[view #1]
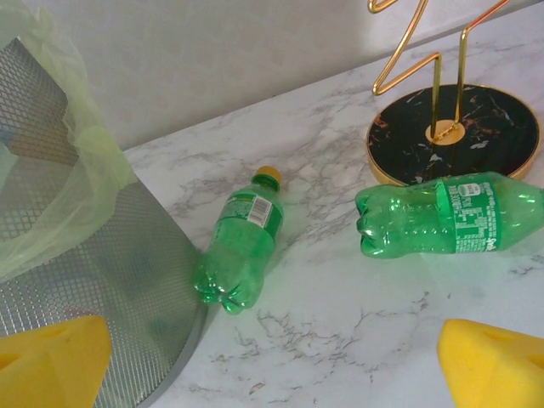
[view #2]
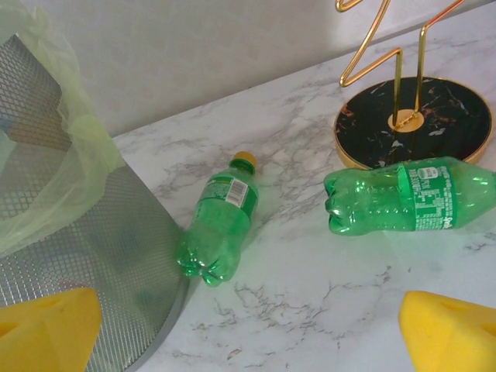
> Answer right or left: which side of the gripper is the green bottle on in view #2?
right
